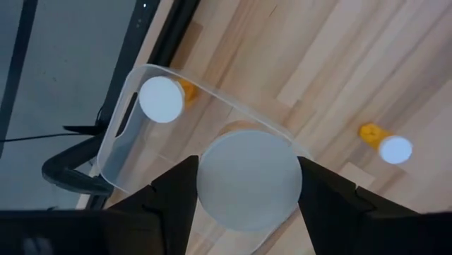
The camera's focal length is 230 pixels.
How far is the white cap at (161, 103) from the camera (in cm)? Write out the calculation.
True size ~ 4.4 cm
Edges: (161, 76), (161, 122)
Size in the image = 122 - 76 = 46 px
Depth = focal length * true size / size in the image = 230 * 4.4 / 46 = 22.0 cm
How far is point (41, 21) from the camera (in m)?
1.138
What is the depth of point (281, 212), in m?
0.088
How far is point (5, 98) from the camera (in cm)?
130.9
